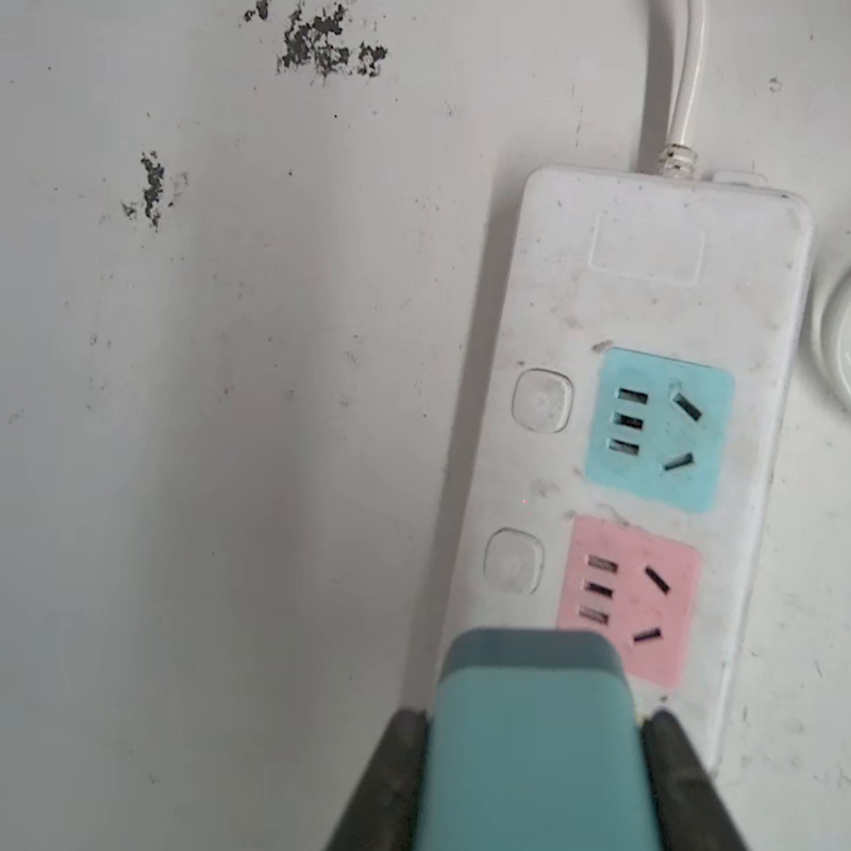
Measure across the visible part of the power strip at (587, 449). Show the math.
Real size ≈ 7.7 cm
Endpoints: (480, 429), (768, 483)
Size in pixels = sqrt((768 - 480)^2 + (483 - 429)^2) = 293 px
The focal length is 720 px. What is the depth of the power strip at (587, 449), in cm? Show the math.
Depth = focal length * real size / size in pixels = 720 * 7.7 / 293 = 18.9 cm
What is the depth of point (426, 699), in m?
0.235
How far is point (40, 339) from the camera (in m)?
0.308
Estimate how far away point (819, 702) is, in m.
0.195
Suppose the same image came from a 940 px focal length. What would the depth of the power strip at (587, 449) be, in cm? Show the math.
Depth = focal length * real size / size in pixels = 940 * 7.7 / 293 = 24.7 cm
